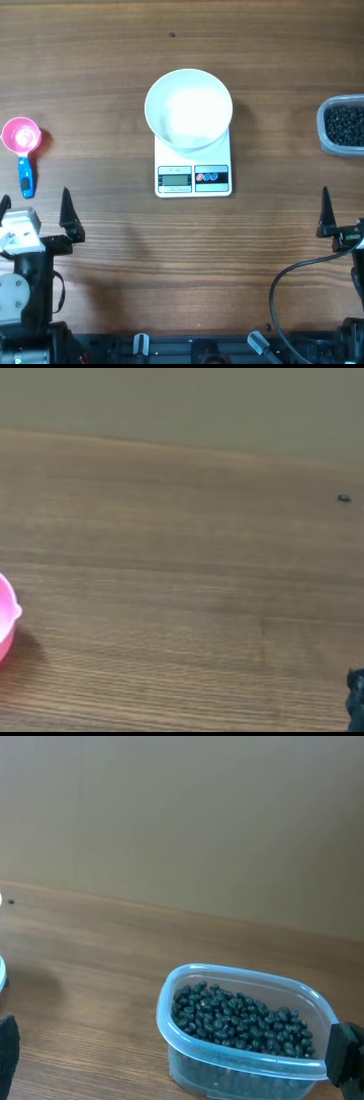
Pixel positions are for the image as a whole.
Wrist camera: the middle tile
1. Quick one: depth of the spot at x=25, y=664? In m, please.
0.324m
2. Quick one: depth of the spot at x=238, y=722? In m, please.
0.319m
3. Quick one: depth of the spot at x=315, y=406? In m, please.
0.605m
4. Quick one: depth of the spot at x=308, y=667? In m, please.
0.364m
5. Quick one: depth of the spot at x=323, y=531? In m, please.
0.506m
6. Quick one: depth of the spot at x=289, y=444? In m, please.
0.629m
